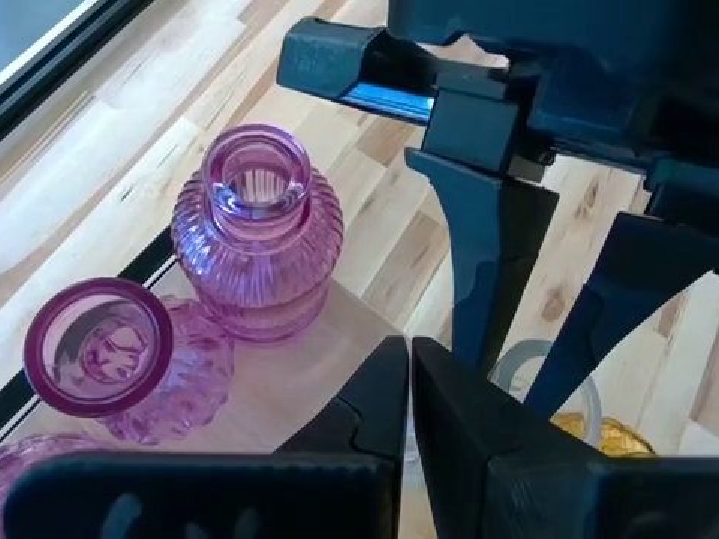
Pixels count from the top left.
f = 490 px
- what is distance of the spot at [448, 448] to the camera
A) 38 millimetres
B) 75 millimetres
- B
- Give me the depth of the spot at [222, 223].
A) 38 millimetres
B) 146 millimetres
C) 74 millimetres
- B
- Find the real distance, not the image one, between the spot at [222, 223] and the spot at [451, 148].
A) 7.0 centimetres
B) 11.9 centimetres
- A
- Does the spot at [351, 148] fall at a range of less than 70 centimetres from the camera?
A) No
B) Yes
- B
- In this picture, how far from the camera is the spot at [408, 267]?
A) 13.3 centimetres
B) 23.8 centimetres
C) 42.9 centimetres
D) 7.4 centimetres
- C
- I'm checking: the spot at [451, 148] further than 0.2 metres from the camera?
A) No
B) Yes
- A
